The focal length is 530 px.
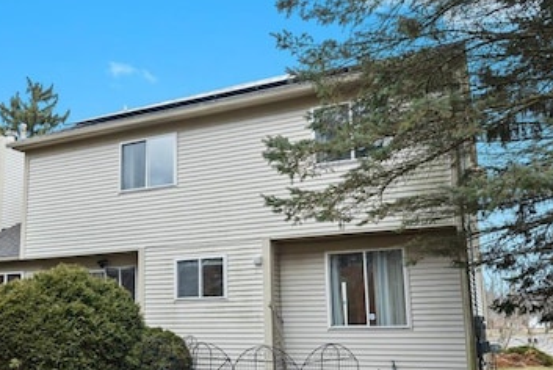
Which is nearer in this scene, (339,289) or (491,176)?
(491,176)

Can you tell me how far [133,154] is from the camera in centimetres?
1188

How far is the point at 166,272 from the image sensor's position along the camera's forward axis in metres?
11.0

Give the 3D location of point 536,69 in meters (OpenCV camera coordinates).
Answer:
(2.76, -1.21, 6.22)

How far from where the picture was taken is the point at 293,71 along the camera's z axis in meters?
6.45

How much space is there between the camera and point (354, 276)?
1010 cm

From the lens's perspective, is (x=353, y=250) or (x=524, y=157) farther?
(x=353, y=250)

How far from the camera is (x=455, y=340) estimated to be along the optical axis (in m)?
9.16

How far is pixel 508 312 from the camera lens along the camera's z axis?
7.97m

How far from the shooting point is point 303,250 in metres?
10.6

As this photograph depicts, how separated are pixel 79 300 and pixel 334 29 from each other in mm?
4992

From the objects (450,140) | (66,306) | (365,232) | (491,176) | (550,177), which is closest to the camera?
(550,177)

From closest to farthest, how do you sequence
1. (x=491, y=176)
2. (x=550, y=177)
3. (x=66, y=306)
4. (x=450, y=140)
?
(x=550, y=177)
(x=491, y=176)
(x=450, y=140)
(x=66, y=306)

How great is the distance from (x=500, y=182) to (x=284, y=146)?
2.12 metres

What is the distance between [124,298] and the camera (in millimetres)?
8000

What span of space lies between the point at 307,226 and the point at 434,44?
4.76 m

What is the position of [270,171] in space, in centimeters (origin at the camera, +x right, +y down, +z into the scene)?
(-15, -24, 1063)

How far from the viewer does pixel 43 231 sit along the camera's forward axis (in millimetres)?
12340

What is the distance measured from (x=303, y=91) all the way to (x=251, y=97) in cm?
104

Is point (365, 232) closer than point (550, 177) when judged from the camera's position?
No

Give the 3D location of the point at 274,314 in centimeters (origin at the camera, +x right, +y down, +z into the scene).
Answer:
(-5, 250, 1012)

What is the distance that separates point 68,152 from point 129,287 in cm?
364

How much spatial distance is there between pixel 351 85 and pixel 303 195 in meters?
1.51
